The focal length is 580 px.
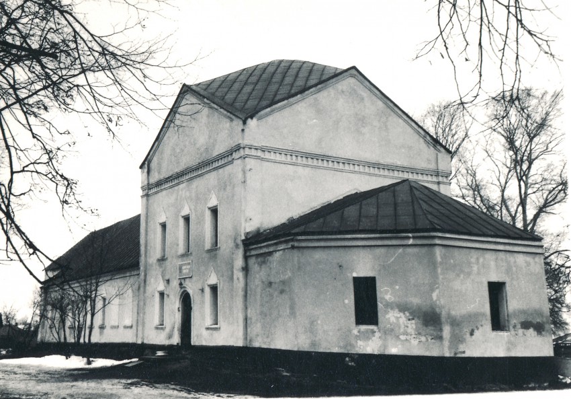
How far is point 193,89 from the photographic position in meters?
21.6

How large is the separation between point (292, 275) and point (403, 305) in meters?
3.09

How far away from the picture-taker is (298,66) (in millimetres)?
23797

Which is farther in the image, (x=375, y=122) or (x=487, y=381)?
(x=375, y=122)

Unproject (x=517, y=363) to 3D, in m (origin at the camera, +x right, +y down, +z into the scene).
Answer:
(5.84, 4.11, 14.52)

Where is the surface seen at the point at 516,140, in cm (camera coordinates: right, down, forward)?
(1051, -269, 2619)

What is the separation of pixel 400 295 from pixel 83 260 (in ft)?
78.3

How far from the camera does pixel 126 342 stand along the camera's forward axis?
24.8m

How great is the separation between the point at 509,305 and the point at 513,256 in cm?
140

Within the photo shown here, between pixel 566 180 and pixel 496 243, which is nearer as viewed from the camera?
pixel 496 243

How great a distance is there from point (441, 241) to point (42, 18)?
35.9 ft

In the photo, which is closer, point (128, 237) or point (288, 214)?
point (288, 214)

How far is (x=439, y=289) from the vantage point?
46.9ft

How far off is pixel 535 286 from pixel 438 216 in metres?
3.35

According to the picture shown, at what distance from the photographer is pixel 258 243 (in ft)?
56.5

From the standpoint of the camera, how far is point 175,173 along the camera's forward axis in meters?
22.1

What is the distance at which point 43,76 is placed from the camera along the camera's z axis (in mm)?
6832

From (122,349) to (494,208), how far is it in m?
19.1

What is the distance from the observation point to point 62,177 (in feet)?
22.9

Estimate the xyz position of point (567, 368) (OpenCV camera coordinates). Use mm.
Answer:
(7291, 4363, 14914)

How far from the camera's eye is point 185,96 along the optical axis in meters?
22.2

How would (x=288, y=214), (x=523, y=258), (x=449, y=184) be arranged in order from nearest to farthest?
(x=523, y=258) → (x=288, y=214) → (x=449, y=184)

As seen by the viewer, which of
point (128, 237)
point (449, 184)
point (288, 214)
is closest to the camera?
point (288, 214)
